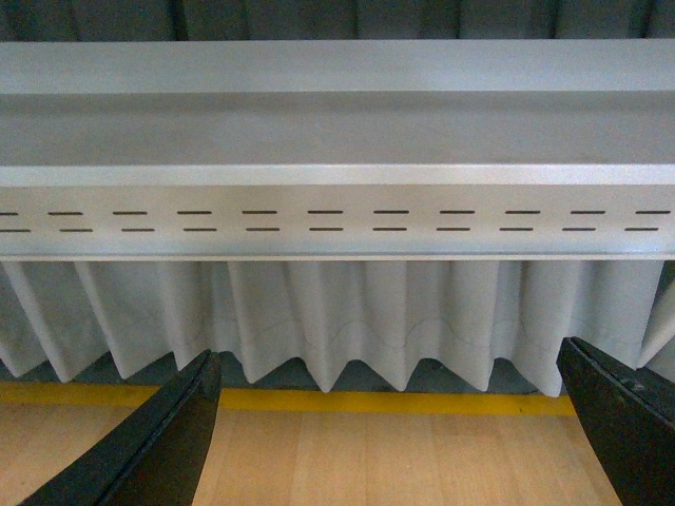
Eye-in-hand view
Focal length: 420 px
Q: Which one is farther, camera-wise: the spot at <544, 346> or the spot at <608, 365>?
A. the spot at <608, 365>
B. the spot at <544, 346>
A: B. the spot at <544, 346>
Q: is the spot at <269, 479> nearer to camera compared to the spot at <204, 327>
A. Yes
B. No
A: A. Yes
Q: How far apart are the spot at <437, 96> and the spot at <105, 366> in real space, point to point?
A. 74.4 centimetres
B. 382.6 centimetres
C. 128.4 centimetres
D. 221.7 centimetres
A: A. 74.4 centimetres
